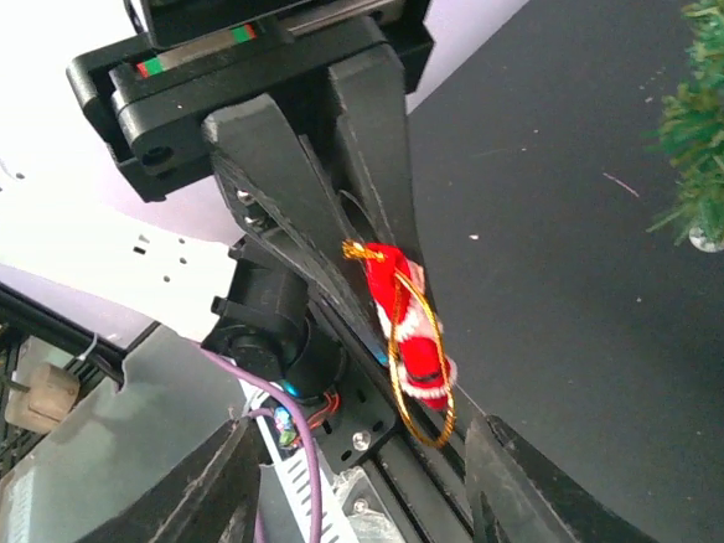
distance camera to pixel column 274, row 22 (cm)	12.0
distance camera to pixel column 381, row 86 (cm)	12.3
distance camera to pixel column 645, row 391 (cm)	31.4
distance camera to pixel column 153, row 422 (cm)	56.9
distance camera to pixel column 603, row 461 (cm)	30.3
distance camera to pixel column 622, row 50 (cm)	50.6
